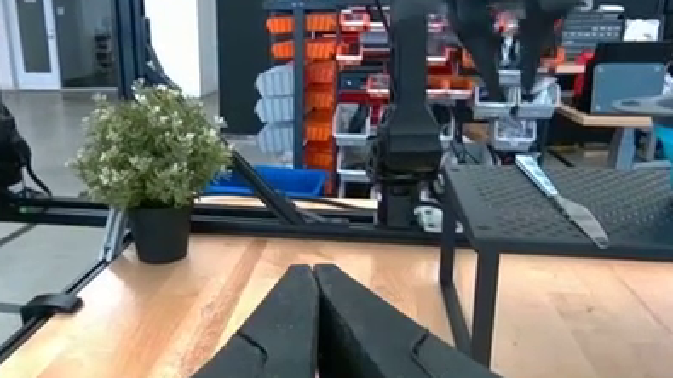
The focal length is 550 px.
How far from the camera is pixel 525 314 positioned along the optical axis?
23.10 inches

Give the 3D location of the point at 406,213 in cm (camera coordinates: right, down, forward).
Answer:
(8.9, 3.3, 75.2)

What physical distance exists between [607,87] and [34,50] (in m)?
4.510

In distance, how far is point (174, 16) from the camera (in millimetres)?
4867

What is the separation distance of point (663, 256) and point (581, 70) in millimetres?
2108

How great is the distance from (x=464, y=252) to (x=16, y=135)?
0.667m

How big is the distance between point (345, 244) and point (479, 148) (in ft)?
5.721

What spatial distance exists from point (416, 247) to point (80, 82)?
4765 millimetres

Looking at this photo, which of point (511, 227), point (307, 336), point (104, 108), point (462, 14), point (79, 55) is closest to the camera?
point (307, 336)

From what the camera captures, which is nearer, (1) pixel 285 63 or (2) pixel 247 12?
(1) pixel 285 63

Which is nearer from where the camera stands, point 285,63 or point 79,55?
point 285,63

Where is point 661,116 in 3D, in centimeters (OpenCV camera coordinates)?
(24.4, -5.5, 45.6)

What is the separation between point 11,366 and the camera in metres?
0.448

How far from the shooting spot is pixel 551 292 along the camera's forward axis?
24.99 inches

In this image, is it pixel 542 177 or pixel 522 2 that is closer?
pixel 522 2

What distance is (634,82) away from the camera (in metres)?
2.185

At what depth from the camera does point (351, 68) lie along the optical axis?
2.609 meters

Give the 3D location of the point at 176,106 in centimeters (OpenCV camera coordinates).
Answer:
(-18.3, -9.4, 61.0)

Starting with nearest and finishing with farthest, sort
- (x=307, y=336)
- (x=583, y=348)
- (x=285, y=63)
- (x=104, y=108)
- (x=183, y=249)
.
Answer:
(x=307, y=336) → (x=583, y=348) → (x=104, y=108) → (x=183, y=249) → (x=285, y=63)

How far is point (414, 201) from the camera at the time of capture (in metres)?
0.749

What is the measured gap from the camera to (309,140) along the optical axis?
2.795 metres

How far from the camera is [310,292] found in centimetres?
9.1

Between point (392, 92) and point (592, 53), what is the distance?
176.8 centimetres
